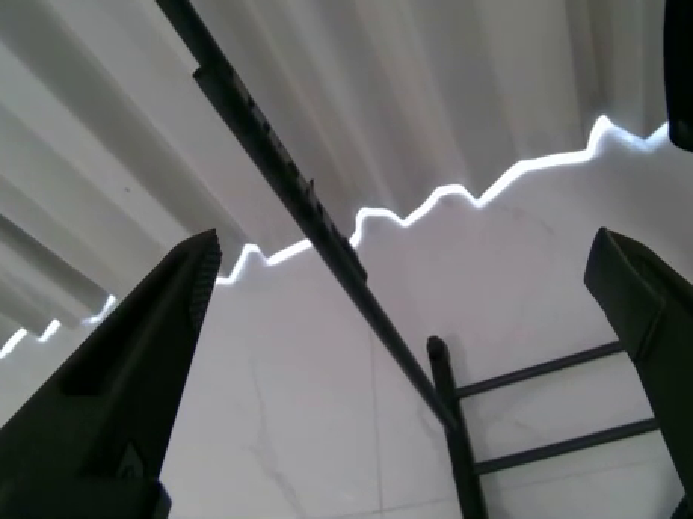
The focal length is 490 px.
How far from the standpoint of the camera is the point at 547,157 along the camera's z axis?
1050 millimetres

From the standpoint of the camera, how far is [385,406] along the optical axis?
0.905 m

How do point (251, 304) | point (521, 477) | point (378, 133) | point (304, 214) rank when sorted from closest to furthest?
point (304, 214)
point (521, 477)
point (378, 133)
point (251, 304)

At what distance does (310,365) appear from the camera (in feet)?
3.350

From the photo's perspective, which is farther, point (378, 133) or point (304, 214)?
point (378, 133)

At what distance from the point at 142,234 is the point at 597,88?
1013 mm

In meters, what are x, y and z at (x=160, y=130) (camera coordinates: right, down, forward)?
(-0.351, -0.244, 0.936)

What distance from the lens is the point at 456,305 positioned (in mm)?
982

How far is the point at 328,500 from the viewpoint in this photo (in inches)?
33.11

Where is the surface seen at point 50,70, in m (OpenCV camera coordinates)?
(-0.485, -0.311, 0.813)

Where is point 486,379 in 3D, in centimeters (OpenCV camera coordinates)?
(25.1, 21.5, 86.9)

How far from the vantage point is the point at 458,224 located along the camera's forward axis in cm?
106.7

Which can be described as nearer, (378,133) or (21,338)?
(378,133)

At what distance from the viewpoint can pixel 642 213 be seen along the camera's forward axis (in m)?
0.928

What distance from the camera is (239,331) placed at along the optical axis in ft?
3.770

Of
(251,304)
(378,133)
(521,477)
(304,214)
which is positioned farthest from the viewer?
(251,304)

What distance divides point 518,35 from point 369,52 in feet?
0.831

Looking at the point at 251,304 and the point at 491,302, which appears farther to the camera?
the point at 251,304

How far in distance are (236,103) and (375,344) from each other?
0.693 meters

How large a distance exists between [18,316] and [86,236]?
0.458m

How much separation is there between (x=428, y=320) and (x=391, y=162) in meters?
0.329

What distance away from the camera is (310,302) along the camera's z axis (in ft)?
3.670

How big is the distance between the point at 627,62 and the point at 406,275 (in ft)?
1.896
